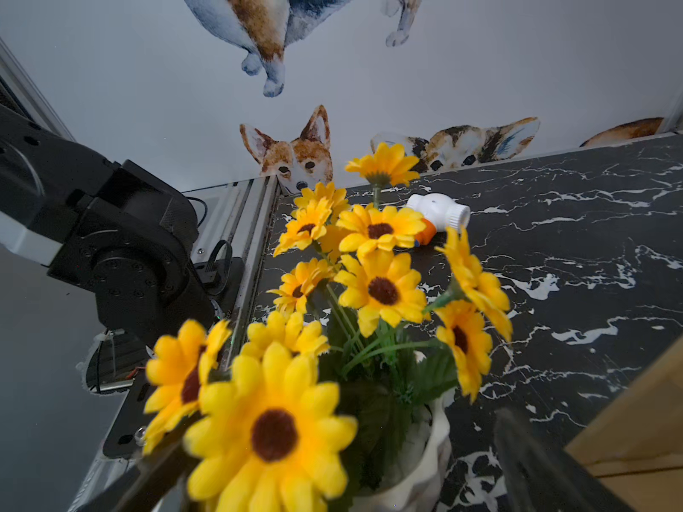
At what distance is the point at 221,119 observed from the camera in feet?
1.537

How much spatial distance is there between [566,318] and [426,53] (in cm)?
37.3

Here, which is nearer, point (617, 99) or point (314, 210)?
point (314, 210)

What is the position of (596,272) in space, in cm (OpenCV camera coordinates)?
(25.2, 1.5, 26.8)

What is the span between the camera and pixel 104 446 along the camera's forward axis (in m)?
0.221

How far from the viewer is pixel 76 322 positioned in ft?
1.086

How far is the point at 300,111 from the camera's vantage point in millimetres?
459

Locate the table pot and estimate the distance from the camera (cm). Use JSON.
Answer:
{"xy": [411, 460], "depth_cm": 12.8}

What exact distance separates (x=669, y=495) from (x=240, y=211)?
0.486 m

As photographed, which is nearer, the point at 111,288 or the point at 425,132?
the point at 111,288

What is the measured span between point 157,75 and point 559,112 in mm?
638

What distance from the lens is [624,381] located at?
199 mm

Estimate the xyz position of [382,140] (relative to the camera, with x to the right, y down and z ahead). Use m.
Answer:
(0.072, -0.184, 0.491)

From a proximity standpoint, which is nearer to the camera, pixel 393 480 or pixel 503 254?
pixel 393 480

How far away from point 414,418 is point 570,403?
0.466 feet

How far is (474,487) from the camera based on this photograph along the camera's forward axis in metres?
0.174

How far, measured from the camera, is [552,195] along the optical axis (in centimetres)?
35.9

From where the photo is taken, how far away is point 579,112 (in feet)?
1.538
